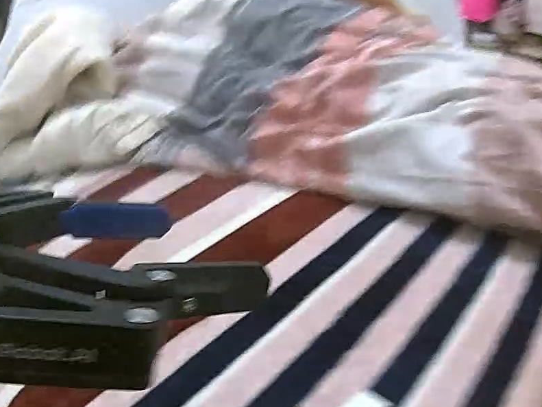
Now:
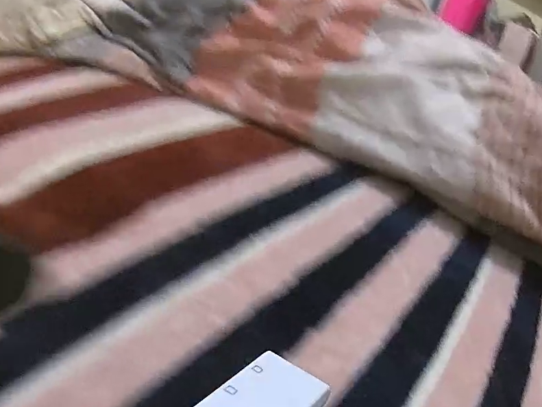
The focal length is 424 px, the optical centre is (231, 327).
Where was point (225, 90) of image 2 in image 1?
[276, 169]
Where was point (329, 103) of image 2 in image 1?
[354, 165]
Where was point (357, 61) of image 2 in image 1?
[367, 120]
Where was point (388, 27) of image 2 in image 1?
[386, 78]
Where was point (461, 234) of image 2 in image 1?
[481, 241]
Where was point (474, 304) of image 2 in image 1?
[483, 301]
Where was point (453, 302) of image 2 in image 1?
[460, 306]
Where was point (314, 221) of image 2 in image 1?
[352, 267]
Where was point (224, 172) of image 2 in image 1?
[285, 244]
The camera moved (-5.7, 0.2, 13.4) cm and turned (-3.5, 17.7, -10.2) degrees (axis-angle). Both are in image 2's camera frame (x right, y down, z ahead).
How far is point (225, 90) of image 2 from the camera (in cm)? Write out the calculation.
In image 1: (276, 169)
Lens distortion: too large to triangulate
Depth by eye ~ 40.0 cm
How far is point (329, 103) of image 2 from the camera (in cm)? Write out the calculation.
In image 1: (354, 165)
Lens distortion: too large to triangulate
Depth by eye ~ 36.1 cm
